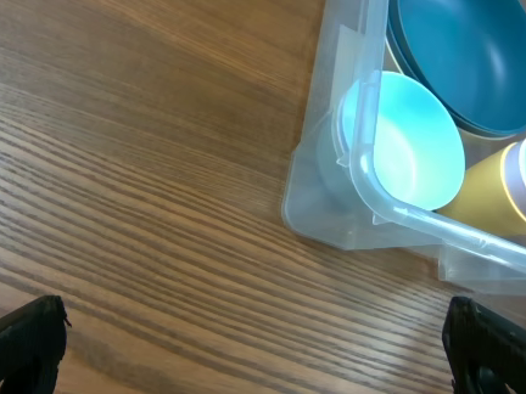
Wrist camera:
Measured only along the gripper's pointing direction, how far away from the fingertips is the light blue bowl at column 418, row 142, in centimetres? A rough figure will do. 26 centimetres ahead.
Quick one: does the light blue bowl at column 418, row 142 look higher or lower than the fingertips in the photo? The light blue bowl at column 418, row 142 is higher in the photo.
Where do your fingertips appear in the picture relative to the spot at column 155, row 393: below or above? The fingertips appear above the spot at column 155, row 393 in the picture.
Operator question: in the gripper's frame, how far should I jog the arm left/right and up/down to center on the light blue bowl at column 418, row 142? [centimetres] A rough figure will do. Move the gripper 15 centimetres to the right and 6 centimetres down.
